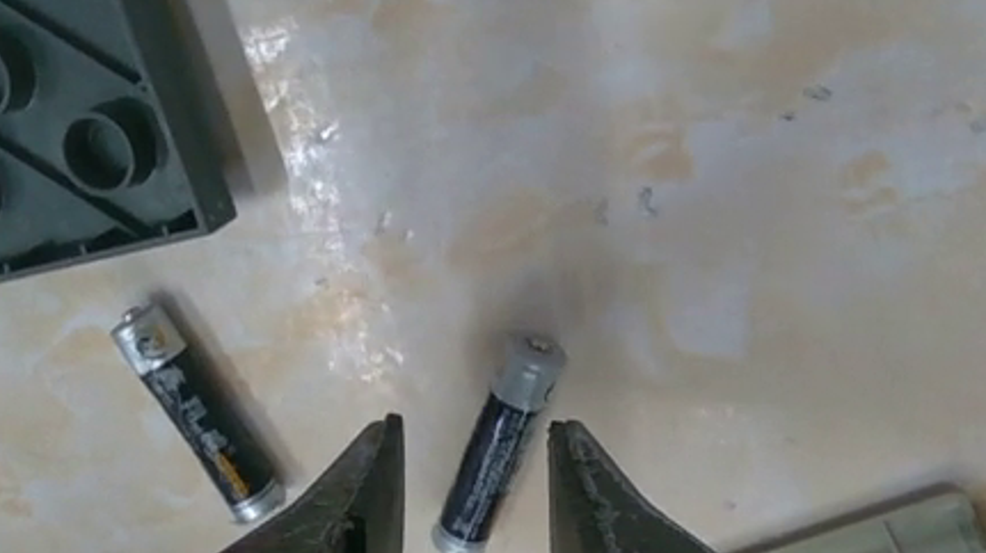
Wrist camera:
The along-axis distance from the fingertips to the dark battery at <531, 364> works out to 0.014 m.
Taken left-right from the claw, the dark battery at <531, 364> is located 0.009 m to the right.
